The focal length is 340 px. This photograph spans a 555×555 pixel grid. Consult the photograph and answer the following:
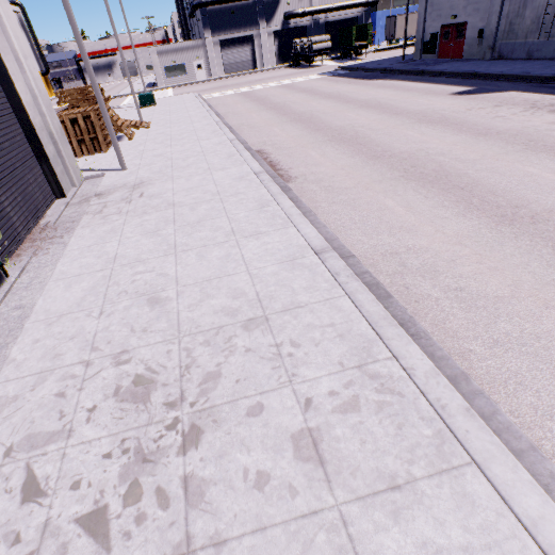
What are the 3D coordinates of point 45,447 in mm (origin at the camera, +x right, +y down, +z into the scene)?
(-2489, 1817, 3515)

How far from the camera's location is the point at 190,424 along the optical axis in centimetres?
361

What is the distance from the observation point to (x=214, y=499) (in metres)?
3.01

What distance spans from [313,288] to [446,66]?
26.9m

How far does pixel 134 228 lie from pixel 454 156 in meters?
9.14

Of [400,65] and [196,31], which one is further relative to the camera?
[196,31]

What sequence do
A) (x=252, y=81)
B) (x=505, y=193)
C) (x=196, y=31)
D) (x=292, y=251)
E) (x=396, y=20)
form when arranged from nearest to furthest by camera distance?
(x=292, y=251) < (x=505, y=193) < (x=252, y=81) < (x=396, y=20) < (x=196, y=31)

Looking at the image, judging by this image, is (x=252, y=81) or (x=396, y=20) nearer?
(x=252, y=81)

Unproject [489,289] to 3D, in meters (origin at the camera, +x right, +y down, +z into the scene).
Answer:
(3.13, 0.16, 5.34)

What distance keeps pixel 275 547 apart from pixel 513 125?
46.7 feet

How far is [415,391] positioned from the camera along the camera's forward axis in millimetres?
3728

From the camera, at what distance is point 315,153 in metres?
12.0

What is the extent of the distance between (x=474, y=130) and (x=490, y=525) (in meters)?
12.7

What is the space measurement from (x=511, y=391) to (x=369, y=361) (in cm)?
150

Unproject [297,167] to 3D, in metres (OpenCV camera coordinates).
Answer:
(0.62, -3.57, 11.02)

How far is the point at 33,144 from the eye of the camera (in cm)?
968

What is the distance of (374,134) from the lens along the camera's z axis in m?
13.2

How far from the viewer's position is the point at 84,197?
10.7 metres

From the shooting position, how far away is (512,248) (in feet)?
20.1

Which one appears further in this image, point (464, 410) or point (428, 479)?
point (464, 410)

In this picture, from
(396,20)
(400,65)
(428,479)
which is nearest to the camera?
(428,479)

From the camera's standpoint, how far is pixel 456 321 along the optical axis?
4867 millimetres

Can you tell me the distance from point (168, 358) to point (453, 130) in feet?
41.5
